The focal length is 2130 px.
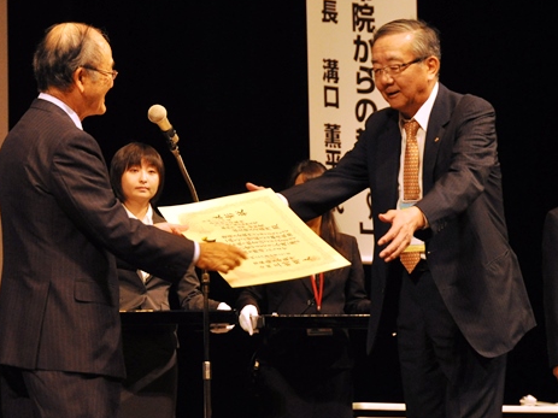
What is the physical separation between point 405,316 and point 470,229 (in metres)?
0.35

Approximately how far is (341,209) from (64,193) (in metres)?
5.37

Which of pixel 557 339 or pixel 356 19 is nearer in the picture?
pixel 557 339

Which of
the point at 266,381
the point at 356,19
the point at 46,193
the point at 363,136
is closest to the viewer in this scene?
the point at 46,193

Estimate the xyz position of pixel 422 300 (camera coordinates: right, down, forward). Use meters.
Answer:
(0.42, 0.27, 6.27)

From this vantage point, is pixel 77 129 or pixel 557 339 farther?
pixel 557 339

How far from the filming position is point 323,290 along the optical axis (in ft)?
29.9

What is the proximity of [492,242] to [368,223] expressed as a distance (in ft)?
15.6

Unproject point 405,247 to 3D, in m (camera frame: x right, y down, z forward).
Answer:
(0.34, 0.10, 5.72)

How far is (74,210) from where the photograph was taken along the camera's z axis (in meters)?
5.64

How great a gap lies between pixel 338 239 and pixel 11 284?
3.72 meters

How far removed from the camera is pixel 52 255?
18.6 feet

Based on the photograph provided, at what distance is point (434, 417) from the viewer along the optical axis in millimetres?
6326

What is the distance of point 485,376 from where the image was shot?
618cm

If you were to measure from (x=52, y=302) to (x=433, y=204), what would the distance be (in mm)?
1074

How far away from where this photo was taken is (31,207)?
570cm

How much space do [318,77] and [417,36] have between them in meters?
4.53

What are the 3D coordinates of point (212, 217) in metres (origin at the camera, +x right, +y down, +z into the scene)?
(-0.20, 0.03, 6.40)

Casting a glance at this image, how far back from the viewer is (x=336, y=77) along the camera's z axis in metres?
11.0

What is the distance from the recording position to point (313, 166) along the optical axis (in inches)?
368

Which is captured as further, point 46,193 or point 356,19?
point 356,19

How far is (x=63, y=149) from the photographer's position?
567cm

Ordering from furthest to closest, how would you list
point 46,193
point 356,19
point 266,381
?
point 356,19
point 266,381
point 46,193
